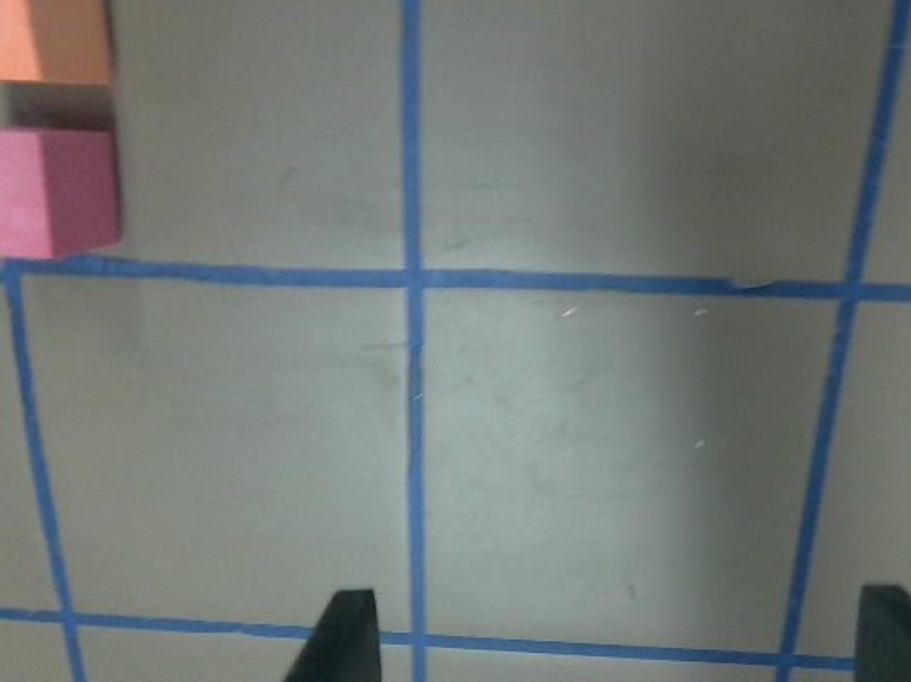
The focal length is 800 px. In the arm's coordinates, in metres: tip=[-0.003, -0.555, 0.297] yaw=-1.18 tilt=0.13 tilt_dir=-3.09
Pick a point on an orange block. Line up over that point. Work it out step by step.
Orange block: at (55, 41)
Where the gripper would land: (613, 302)
Gap right in the image: about -0.265 m
Gap up in the image: about 0.136 m
Image right, in the arm's axes = (cos(yaw), sin(yaw)) = (cos(-1.18), sin(-1.18)) = (0.381, -0.925)
Image up, in the arm's axes = (-sin(yaw), cos(yaw)) = (0.925, 0.381)
Move = gap right * image right + gap up * image up = -0.265 * (0.381, -0.925) + 0.136 * (0.925, 0.381) = (0.025, 0.297) m
Target = tip + move = (-0.003, -0.555) + (0.025, 0.297) = (0.022, -0.258) m
Distance to move = sqrt(0.025^2 + 0.297^2) = 0.298 m
Lined up already (within 0.02 m)? 0.298 >= 0.02, so no
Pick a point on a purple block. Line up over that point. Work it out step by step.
Purple block: at (58, 177)
Where the gripper would land: (613, 302)
Gap right in the image: about -0.274 m
Gap up in the image: about 0.074 m
Image right, in the arm's axes = (cos(yaw), sin(yaw)) = (cos(-1.18), sin(-1.18)) = (0.381, -0.925)
Image up, in the arm's axes = (-sin(yaw), cos(yaw)) = (0.925, 0.381)
Move = gap right * image right + gap up * image up = -0.274 * (0.381, -0.925) + 0.074 * (0.925, 0.381) = (-0.036, 0.282) m
Target = tip + move = (-0.003, -0.555) + (-0.036, 0.282) = (-0.039, -0.273) m
Distance to move = sqrt((-0.036)^2 + 0.282^2) = 0.284 m
Lined up already (within 0.02 m)? 0.284 >= 0.02, so no
